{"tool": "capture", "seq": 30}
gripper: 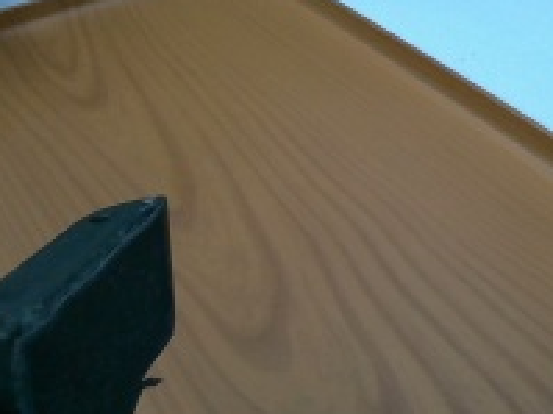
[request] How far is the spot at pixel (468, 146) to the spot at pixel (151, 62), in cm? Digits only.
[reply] 18.1
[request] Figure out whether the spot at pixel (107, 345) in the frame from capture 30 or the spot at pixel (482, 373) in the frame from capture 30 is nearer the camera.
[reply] spot at pixel (107, 345) in the frame from capture 30
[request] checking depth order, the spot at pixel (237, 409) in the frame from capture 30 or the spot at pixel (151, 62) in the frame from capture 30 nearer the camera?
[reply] spot at pixel (237, 409) in the frame from capture 30
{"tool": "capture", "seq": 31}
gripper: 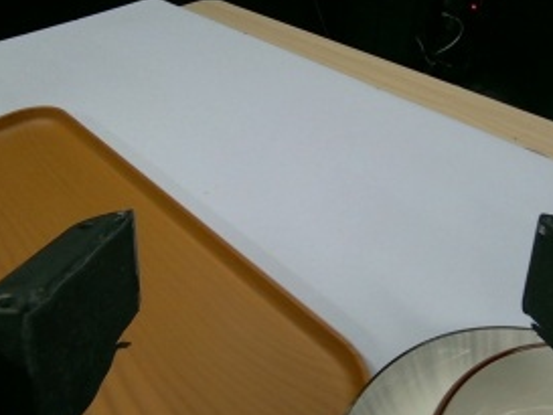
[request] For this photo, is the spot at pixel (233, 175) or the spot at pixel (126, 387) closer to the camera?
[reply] spot at pixel (126, 387)
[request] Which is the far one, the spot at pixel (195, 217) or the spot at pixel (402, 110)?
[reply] spot at pixel (402, 110)
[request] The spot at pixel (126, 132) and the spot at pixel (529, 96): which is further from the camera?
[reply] spot at pixel (529, 96)
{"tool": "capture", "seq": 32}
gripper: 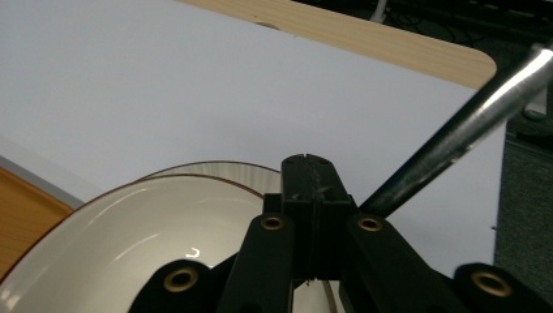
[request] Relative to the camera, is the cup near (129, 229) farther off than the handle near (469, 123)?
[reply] yes
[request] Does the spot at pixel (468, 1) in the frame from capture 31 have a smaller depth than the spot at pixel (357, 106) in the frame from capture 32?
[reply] no
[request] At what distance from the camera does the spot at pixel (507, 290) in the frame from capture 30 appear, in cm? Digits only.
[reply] 20.5
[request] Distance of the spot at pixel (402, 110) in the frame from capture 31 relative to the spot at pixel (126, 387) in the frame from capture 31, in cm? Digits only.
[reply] 30.9
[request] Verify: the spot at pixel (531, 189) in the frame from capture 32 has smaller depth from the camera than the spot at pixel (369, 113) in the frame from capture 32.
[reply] no
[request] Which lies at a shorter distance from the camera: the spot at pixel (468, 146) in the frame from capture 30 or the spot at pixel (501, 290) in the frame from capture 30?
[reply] spot at pixel (501, 290) in the frame from capture 30
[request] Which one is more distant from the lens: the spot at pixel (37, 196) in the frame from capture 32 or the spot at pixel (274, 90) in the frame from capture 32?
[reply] spot at pixel (274, 90) in the frame from capture 32
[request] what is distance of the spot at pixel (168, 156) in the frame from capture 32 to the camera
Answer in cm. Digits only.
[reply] 20.9
